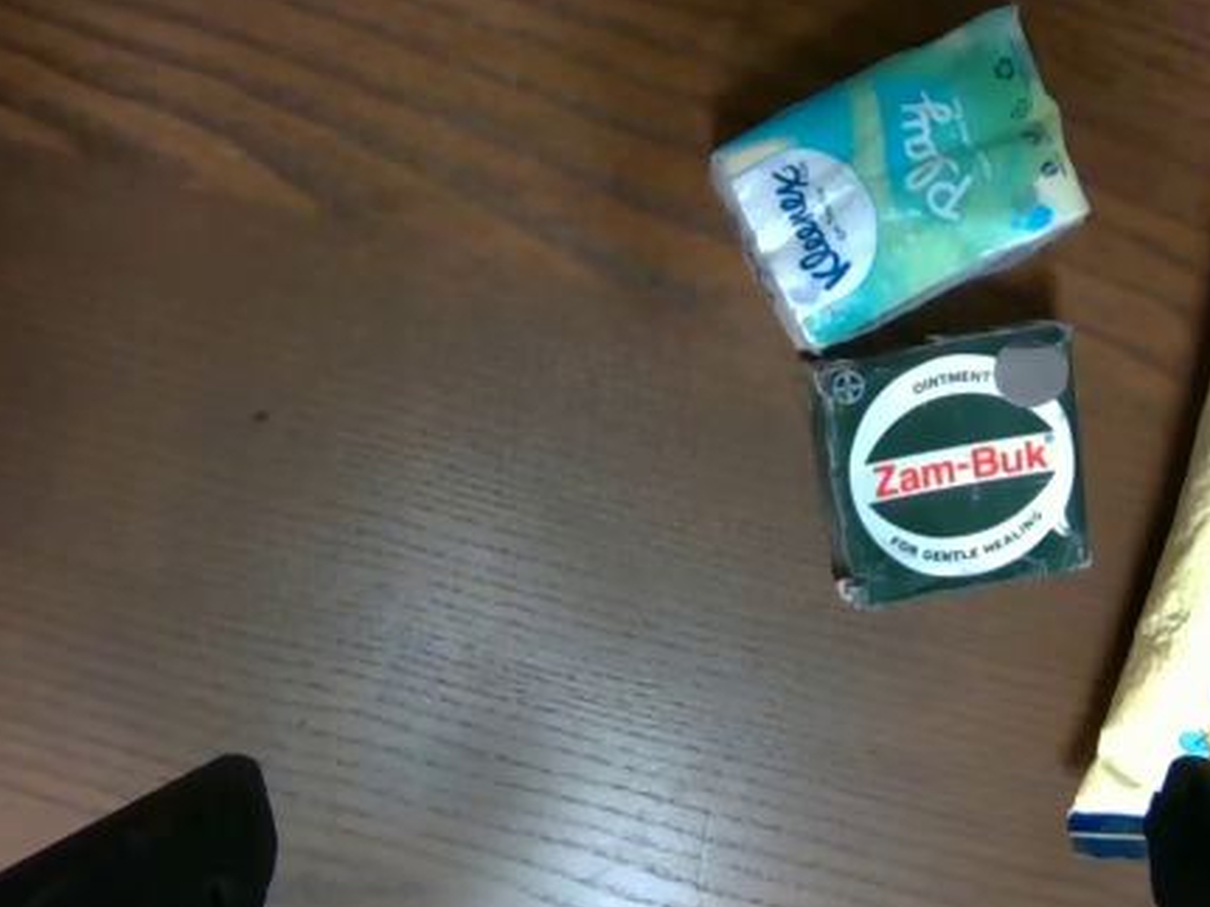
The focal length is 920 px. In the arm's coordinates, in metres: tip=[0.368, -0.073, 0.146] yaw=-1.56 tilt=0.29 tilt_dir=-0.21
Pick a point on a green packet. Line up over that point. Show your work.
Green packet: at (899, 183)
Going straight down, the gripper lands at: (663, 514)
Offset right in the picture ≈ 0.052 m
Offset up in the picture ≈ 0.081 m
Picture right, in the arm's axes = (cos(yaw), sin(yaw)) = (cos(-1.56), sin(-1.56)) = (0.011, -1.000)
Picture up, in the arm's axes = (-sin(yaw), cos(yaw)) = (1.000, 0.011)
Move = offset right × picture right + offset up × picture up = 0.052 × (0.011, -1.000) + 0.081 × (1.000, 0.011) = (0.082, -0.051) m
New position = tip + move = (0.368, -0.073) + (0.082, -0.051) = (0.450, -0.124) m
Distance to move = √(0.082² + (-0.051)²) = 0.097 m
Lined up to begin with (within 0.02 m)? 0.097 ≥ 0.02, so no
